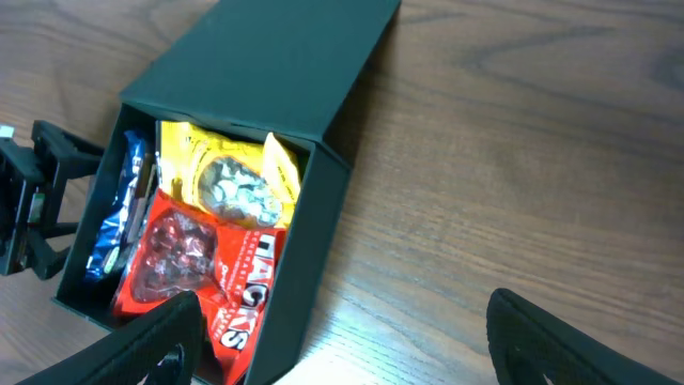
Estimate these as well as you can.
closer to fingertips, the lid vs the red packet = The red packet.
